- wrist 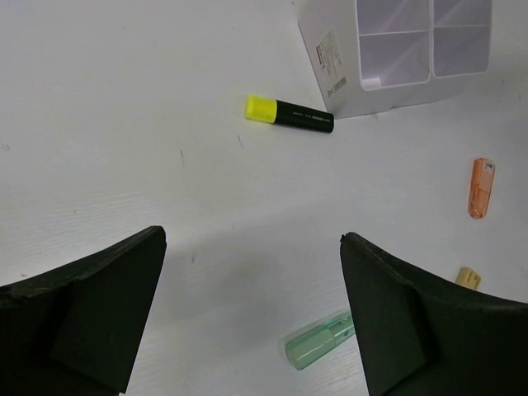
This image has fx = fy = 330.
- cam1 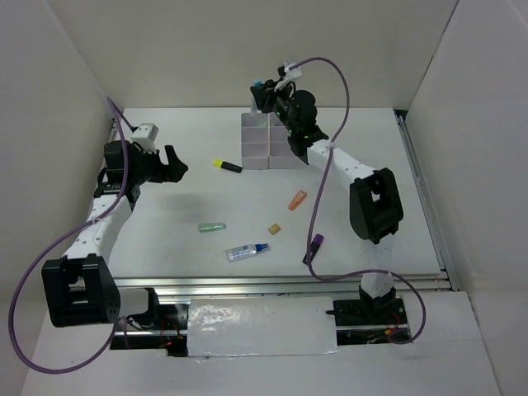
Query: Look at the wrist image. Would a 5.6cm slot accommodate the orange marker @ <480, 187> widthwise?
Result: yes
